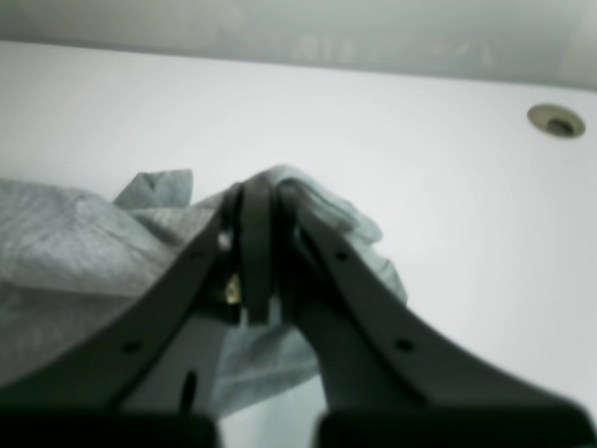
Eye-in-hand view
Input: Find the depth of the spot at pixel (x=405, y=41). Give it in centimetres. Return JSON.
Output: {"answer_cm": 57.9}
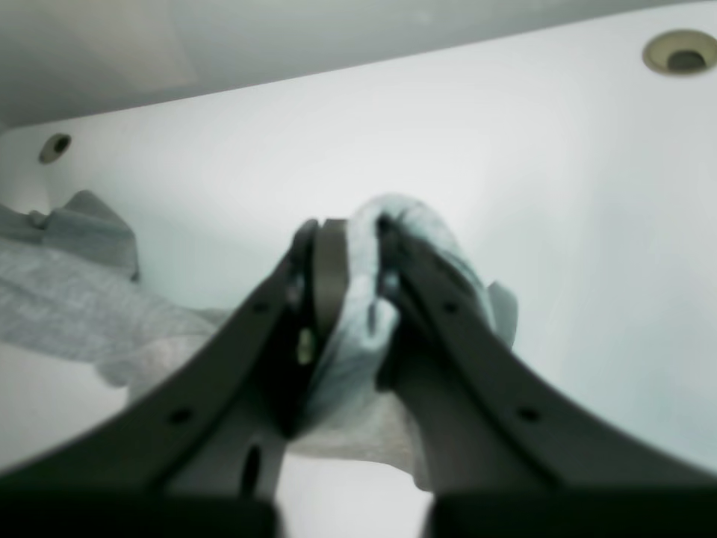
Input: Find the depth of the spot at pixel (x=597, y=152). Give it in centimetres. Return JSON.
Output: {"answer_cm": 37.7}
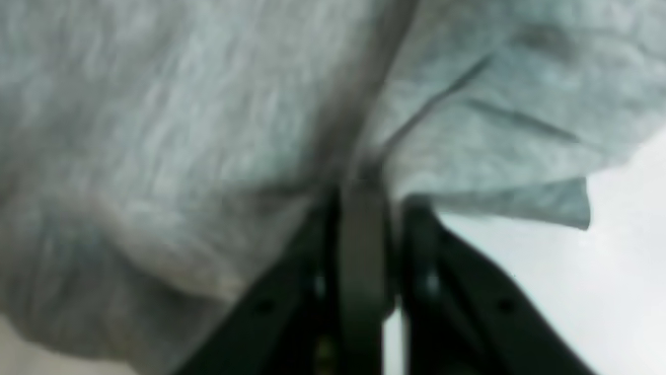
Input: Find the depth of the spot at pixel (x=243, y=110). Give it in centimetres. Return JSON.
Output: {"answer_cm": 13.4}
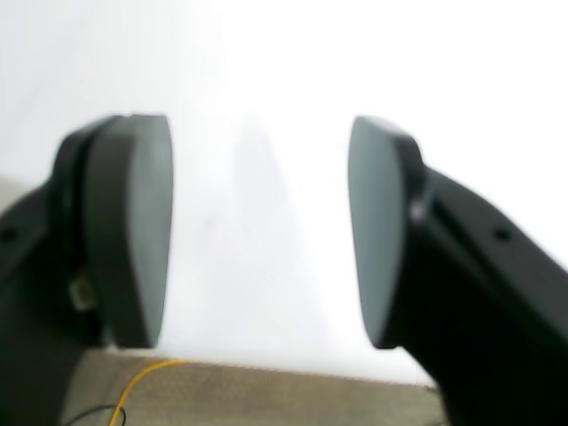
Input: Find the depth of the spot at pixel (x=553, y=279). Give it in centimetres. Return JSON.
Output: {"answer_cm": 7.1}
